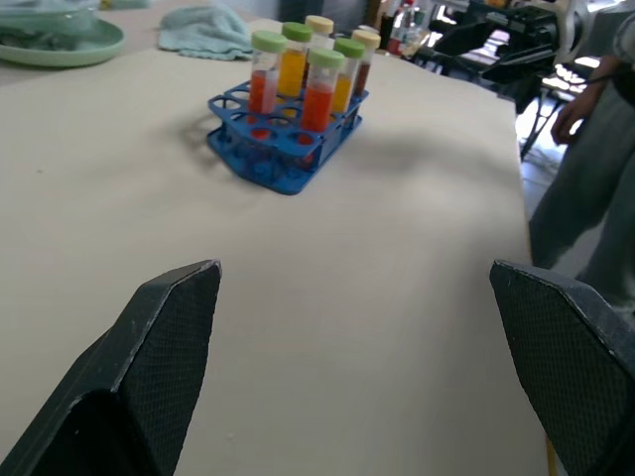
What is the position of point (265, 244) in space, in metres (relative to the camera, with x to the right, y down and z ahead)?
(-0.044, 0.005, 0.322)

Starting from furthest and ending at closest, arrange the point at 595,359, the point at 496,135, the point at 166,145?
the point at 496,135 > the point at 166,145 > the point at 595,359

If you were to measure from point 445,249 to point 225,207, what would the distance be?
0.207 metres

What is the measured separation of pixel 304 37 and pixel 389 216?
219 mm

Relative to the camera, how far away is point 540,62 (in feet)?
1.358

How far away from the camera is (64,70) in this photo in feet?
1.632

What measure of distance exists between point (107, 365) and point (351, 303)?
240 millimetres

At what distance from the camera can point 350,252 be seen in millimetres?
337

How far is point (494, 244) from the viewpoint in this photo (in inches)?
15.52

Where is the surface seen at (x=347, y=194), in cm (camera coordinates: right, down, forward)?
(2.9, -4.5, 40.7)

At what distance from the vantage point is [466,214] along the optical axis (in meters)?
0.427

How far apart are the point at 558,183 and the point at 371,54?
69.2 centimetres

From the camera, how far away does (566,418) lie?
71 mm

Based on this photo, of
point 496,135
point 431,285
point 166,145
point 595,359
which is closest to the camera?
point 595,359

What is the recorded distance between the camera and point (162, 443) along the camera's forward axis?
2.59 inches

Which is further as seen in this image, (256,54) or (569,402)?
(256,54)

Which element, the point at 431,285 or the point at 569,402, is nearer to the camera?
the point at 569,402

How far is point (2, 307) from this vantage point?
0.229m

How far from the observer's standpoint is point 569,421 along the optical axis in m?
0.070

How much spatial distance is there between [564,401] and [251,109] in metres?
0.396

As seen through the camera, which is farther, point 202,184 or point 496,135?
point 496,135

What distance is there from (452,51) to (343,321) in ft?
1.060

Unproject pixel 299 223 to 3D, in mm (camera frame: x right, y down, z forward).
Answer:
(-18, -13, 353)
